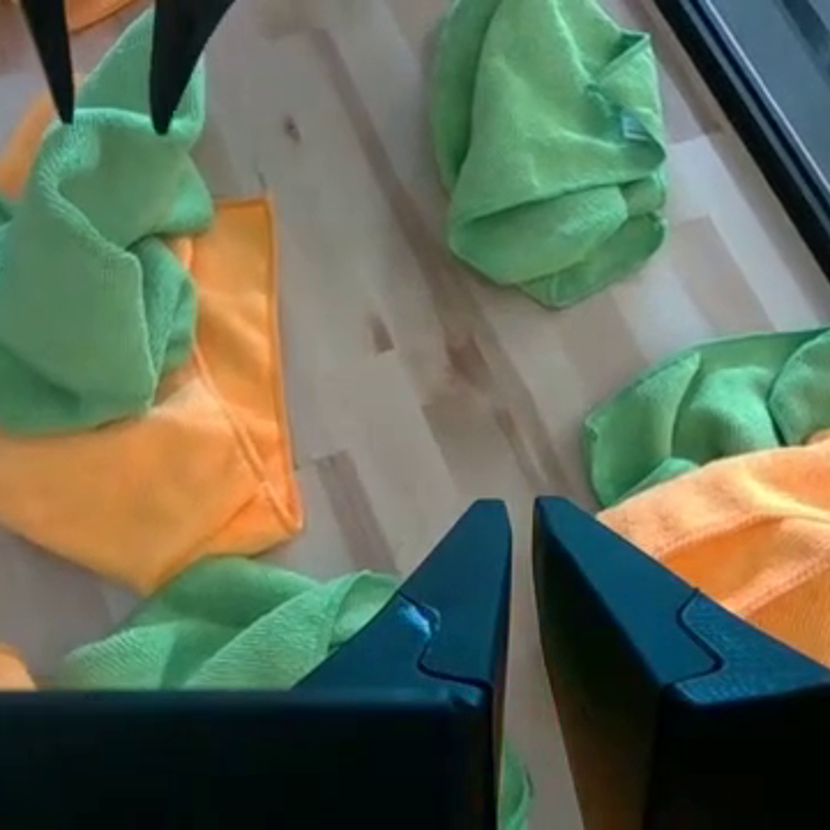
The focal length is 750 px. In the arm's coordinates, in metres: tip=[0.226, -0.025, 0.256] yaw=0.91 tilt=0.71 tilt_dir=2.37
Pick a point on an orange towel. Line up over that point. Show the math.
Orange towel: at (819, 531)
Going straight down, the gripper lands at: (431, 635)
Gap right in the image: about 0.160 m
Gap up in the image: about 0.040 m
Image right, in the arm's axes = (cos(yaw), sin(yaw)) = (cos(0.91), sin(0.91)) = (0.614, 0.790)
Image up, in the arm's axes = (-sin(yaw), cos(yaw)) = (-0.790, 0.614)
Move = gap right * image right + gap up * image up = 0.160 * (0.614, 0.790) + 0.040 * (-0.790, 0.614) = (0.067, 0.151) m
New position = tip + move = (0.226, -0.025) + (0.067, 0.151) = (0.293, 0.126) m
Length of the move = sqrt(0.067^2 + 0.151^2) = 0.165 m
Lined up already (within 0.02 m)? 0.165 >= 0.02, so no
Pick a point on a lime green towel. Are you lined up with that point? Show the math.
Lime green towel: at (748, 393)
Going straight down, the gripper lands at: (431, 635)
Gap right in the image: about 0.174 m
Gap up in the image: about 0.131 m
Image right, in the arm's axes = (cos(yaw), sin(yaw)) = (cos(0.91), sin(0.91)) = (0.614, 0.790)
Image up, in the arm's axes = (-sin(yaw), cos(yaw)) = (-0.790, 0.614)
Move = gap right * image right + gap up * image up = 0.174 * (0.614, 0.790) + 0.131 * (-0.790, 0.614) = (0.003, 0.218) m
New position = tip + move = (0.226, -0.025) + (0.003, 0.218) = (0.229, 0.193) m
Length of the move = sqrt(0.003^2 + 0.218^2) = 0.218 m
Lined up (within 0.02 m)? 0.218 >= 0.02, so no
